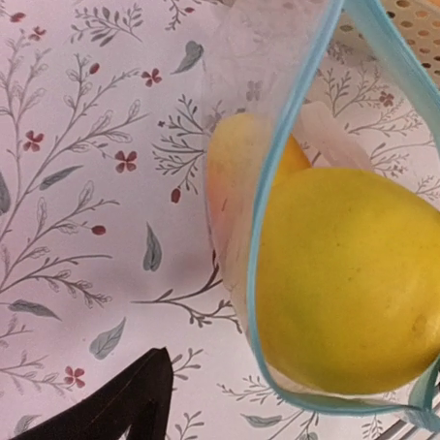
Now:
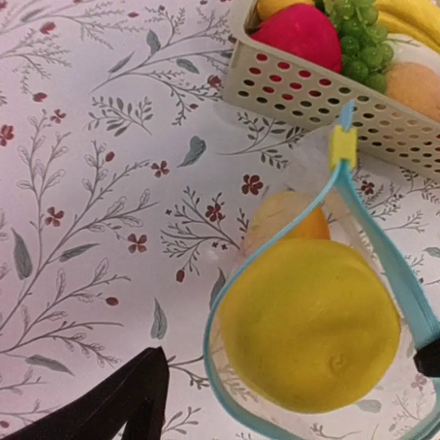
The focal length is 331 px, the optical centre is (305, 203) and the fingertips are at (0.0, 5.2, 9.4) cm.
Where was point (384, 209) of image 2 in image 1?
[404, 124]
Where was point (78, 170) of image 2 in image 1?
[60, 86]
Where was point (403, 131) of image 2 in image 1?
[427, 35]
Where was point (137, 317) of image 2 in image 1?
[127, 246]
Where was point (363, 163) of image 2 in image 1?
[381, 73]
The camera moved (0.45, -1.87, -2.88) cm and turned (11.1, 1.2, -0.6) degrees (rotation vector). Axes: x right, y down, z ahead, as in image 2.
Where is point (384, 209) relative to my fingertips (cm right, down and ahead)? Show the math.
Same point in image 1: (404, 124)
Lens distortion: too large to triangulate
Depth: about 29.0 cm
Right of the camera: about 7.1 cm
Down from the camera: about 0.6 cm
From the fingertips = (right, down, depth) - fingertips = (7.1, 0.6, 29.0) - (0.0, 5.2, 9.4) = (7.1, -4.6, 19.6) cm
Between the fingers? no
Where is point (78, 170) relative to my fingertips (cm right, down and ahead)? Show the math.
Same point in image 1: (60, 86)
Lens distortion: too large to triangulate
Depth: about 19.1 cm
Right of the camera: about -15.6 cm
Down from the camera: about -2.3 cm
From the fingertips = (right, down, depth) - fingertips = (-15.6, -2.3, 19.1) - (0.0, 5.2, 9.4) = (-15.6, -7.5, 9.7) cm
Between the fingers? no
